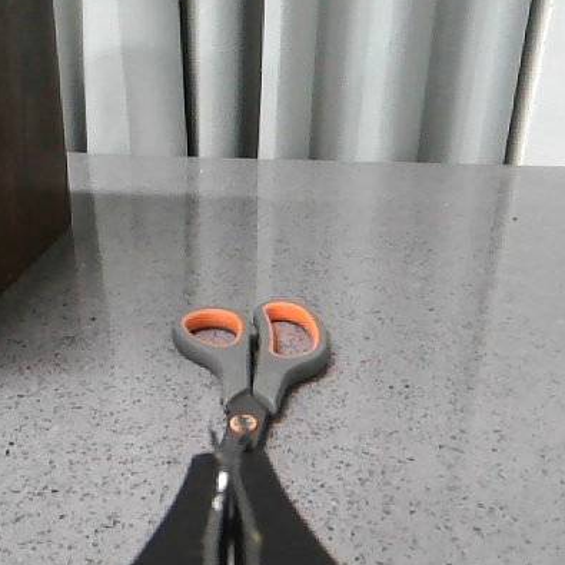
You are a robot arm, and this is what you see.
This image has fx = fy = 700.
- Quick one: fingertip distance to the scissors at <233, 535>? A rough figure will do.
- 2 cm.
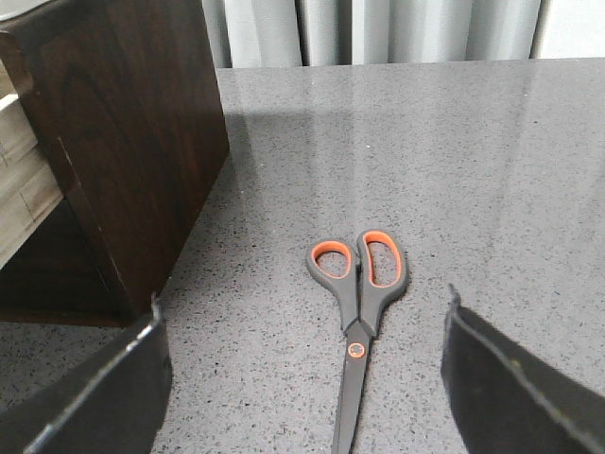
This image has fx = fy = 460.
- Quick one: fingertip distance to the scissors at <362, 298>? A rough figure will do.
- 21 cm.
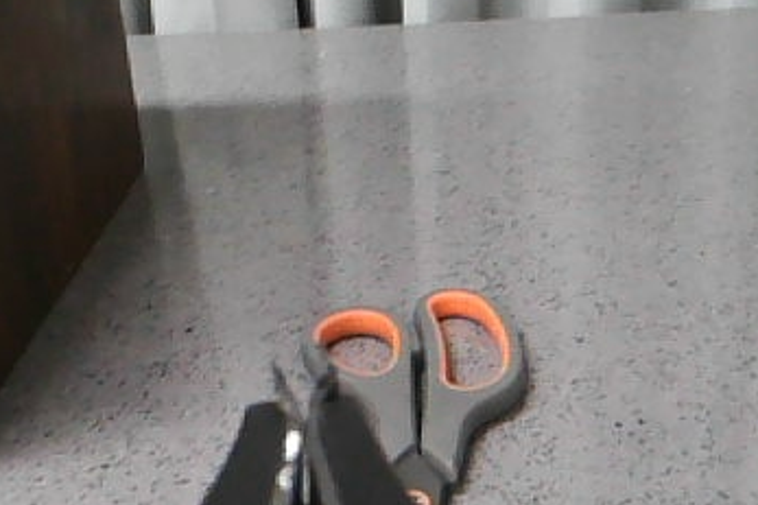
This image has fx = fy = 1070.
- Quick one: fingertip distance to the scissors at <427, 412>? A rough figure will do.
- 23 cm.
